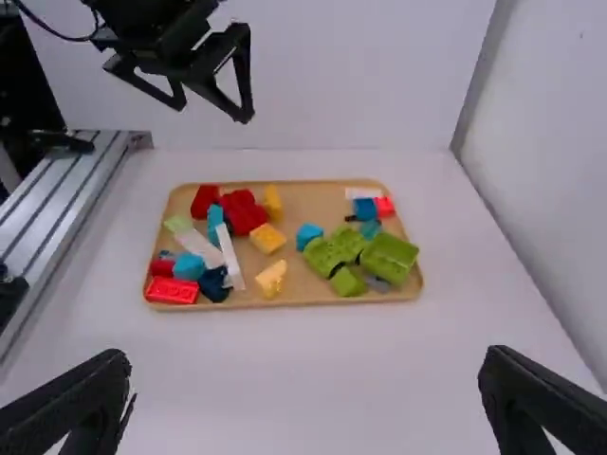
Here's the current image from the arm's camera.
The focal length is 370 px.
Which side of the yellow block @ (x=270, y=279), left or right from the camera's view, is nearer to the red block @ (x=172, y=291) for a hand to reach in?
left
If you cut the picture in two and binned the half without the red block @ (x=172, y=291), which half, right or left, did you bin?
right
